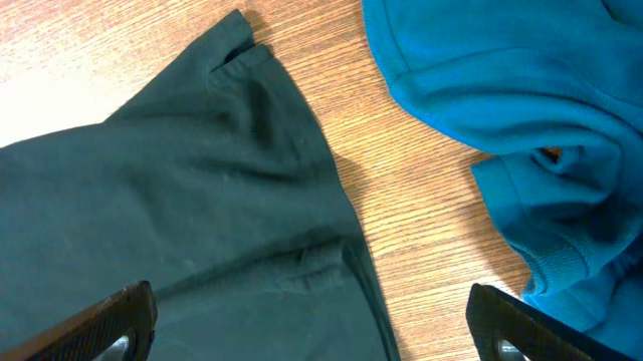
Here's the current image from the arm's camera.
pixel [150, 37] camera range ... 23.3 cm
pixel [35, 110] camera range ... 25.0 cm
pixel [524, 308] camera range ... 7.5 cm
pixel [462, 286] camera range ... 21.0 cm
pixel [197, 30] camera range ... 22.7 cm
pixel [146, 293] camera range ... 8.9 cm
